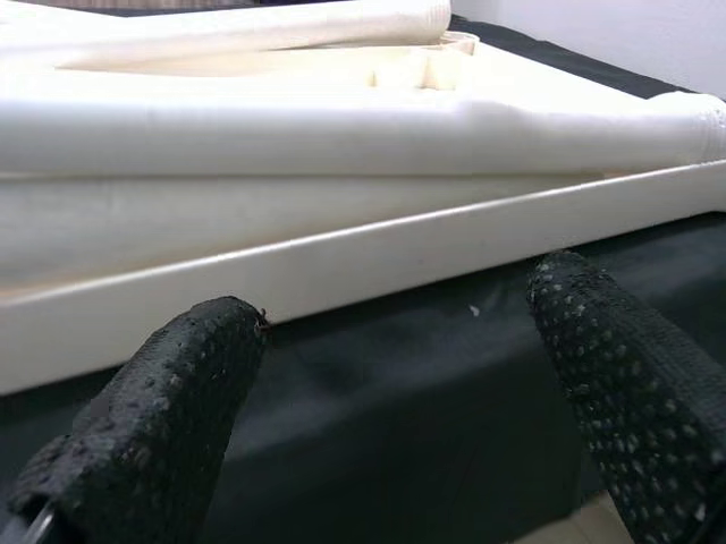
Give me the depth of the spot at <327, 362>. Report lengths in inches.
around 6.0 in

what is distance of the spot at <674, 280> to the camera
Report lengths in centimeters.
around 20.6 cm

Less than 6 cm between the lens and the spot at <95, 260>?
nope

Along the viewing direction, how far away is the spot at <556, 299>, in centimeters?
around 8.9 cm

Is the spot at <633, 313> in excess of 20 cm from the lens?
nope

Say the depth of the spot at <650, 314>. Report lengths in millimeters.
around 74 mm

